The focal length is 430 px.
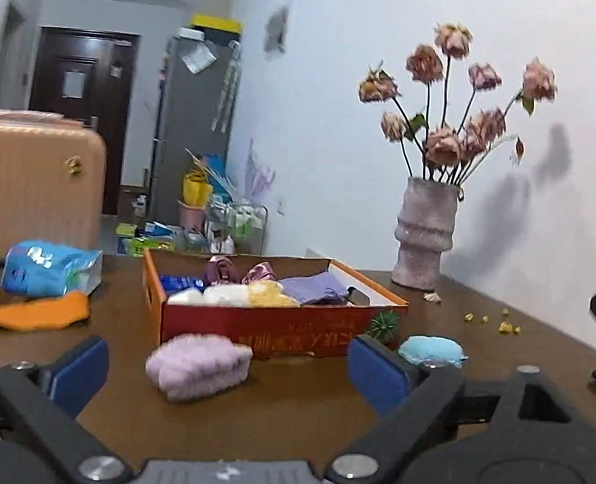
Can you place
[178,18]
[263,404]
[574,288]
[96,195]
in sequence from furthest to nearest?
[178,18]
[574,288]
[96,195]
[263,404]

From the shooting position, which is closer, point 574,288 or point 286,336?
point 286,336

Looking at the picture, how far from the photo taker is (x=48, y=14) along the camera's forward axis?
3.82 meters

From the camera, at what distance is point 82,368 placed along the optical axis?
113 millimetres

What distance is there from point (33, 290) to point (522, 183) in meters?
1.01

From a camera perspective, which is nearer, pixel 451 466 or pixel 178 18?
pixel 451 466

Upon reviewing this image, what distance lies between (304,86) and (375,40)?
63.9cm

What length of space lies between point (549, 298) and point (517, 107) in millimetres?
454

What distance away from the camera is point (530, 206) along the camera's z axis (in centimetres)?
91.1

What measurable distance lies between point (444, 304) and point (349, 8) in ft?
4.67

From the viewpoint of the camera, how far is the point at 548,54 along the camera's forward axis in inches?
32.67

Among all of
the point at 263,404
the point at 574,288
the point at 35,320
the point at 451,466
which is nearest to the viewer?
the point at 451,466

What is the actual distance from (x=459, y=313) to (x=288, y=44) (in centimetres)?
199.6

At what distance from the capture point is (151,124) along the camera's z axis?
4.66m

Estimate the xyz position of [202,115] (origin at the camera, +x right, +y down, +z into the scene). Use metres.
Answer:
(-0.719, -0.978, 3.180)

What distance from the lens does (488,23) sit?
3.279 feet

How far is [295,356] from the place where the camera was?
0.52 metres

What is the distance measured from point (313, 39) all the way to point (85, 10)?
3.52 metres

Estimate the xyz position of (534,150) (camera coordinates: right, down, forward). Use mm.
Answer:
(563, -208, 898)

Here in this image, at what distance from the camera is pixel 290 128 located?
224.4 centimetres

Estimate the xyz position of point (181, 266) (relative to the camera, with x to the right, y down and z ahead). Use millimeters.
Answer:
(-181, 39, 661)

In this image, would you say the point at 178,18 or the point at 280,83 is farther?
the point at 178,18

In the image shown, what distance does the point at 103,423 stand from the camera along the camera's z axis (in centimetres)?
31.8
